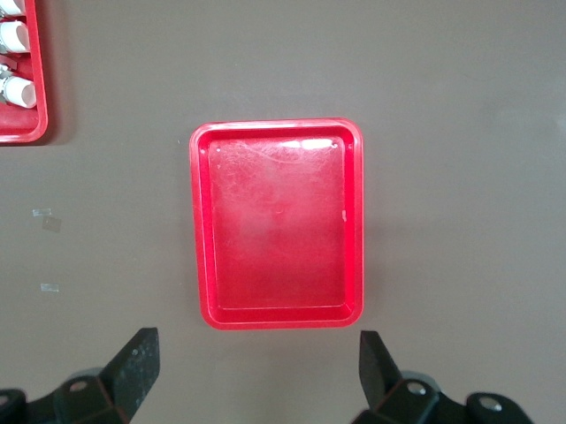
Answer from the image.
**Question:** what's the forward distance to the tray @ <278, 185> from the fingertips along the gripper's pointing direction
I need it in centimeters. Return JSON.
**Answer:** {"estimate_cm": 40.3}

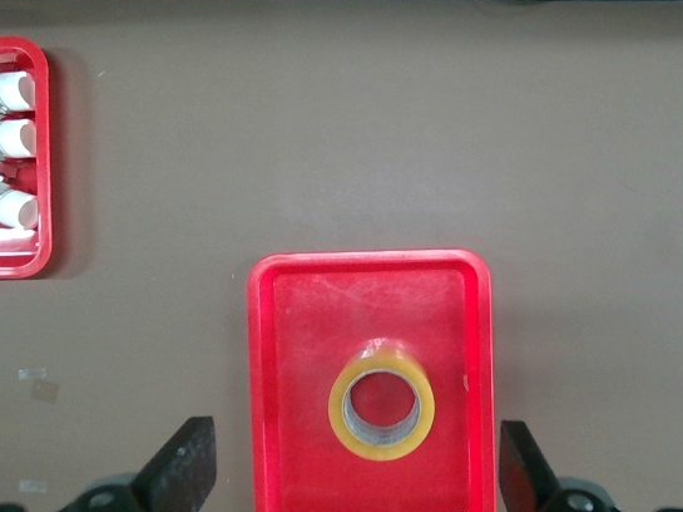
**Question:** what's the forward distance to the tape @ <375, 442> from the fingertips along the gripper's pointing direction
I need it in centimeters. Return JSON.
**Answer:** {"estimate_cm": 33.2}

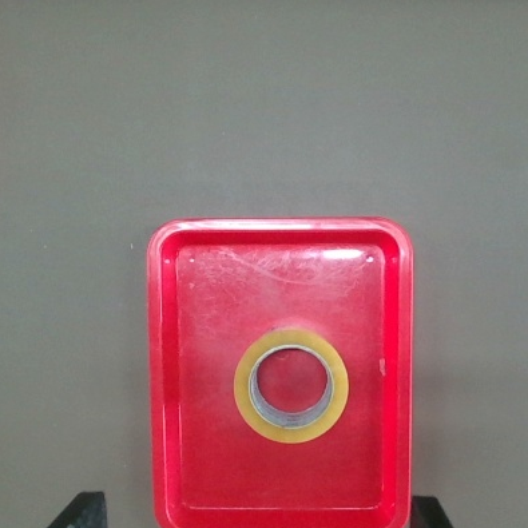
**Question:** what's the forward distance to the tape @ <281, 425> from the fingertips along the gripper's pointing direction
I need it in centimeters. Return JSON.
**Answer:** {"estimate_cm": 33.7}

